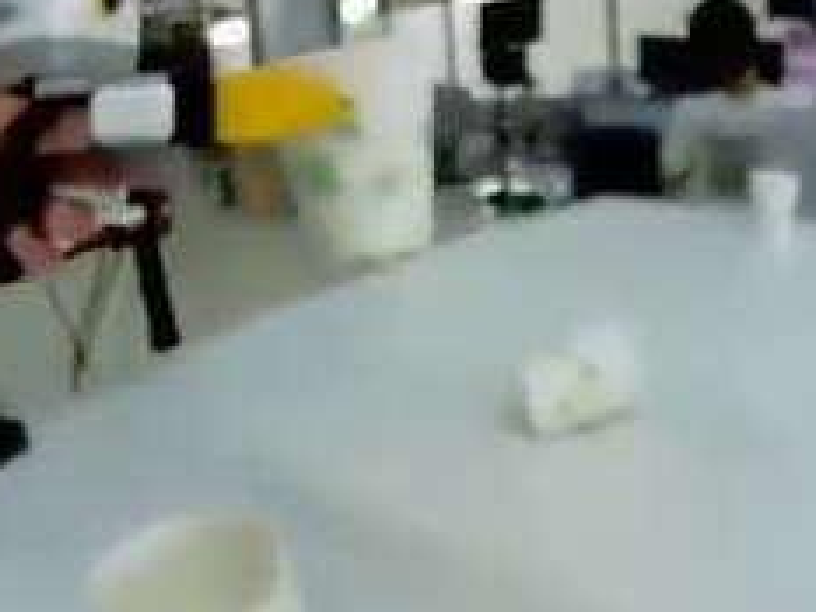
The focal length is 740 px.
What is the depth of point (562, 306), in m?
0.777
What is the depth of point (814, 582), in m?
0.344
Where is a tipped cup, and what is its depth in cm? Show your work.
Location: (579, 375)
Edge pixels: (570, 341), (592, 430)
Size in pixels = √((592 - 570)² + (430 - 341)²) = 92 px
Actual size ≈ 6.6 cm
Depth = focal length · actual size / size in pixels = 740 · 6.6 / 92 = 53.1 cm
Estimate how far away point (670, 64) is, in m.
5.011
